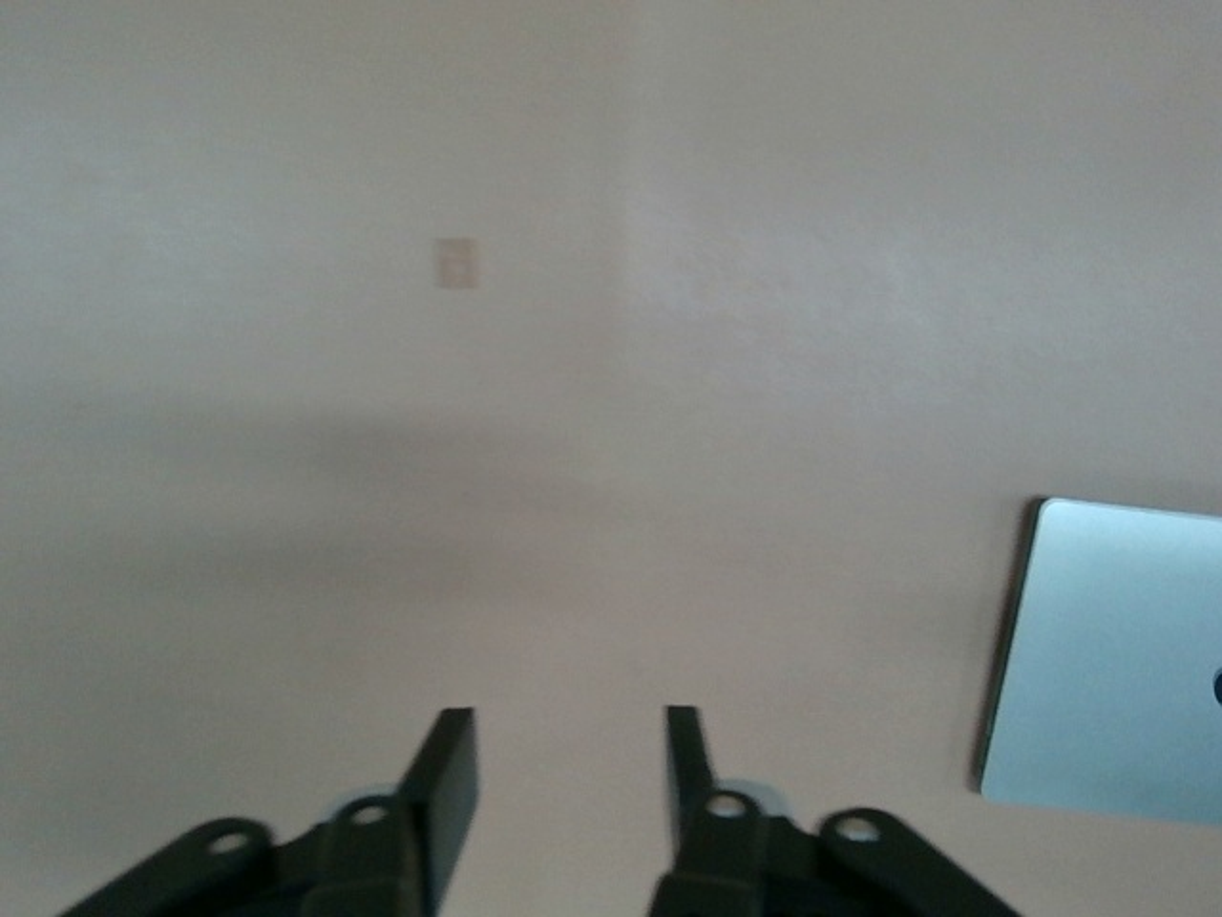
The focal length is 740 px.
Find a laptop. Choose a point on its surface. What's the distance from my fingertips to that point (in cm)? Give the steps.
Where the fingertips would meet: at (570, 746), depth ~ 16.4 cm
Laptop: at (1104, 717), depth ~ 49.1 cm
Ahead = object depth - fingertip depth = 49.1 - 16.4 = 32.7 cm
Right of the fingertips ~ 33.7 cm
Down from the fingertips ~ 10.6 cm
Distance = sqrt(ahead**2 + right**2 + down**2) = sqrt(32.7**2 + 33.7**2 + 10.6**2) = 48.1 cm
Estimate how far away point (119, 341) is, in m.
0.45
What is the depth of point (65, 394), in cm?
45.4
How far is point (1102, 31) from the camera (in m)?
0.43
